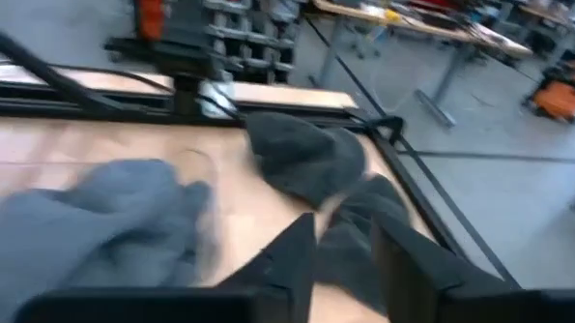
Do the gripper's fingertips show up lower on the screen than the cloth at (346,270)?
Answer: no
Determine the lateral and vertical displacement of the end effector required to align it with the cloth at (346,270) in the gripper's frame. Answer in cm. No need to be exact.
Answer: right by 3, then down by 18
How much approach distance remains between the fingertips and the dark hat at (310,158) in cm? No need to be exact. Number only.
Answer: 37
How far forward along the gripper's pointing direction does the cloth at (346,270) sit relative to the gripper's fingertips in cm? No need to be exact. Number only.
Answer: 20
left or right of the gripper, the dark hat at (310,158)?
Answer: left
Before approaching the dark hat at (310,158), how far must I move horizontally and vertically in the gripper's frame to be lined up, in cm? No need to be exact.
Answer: left by 1, then down by 10
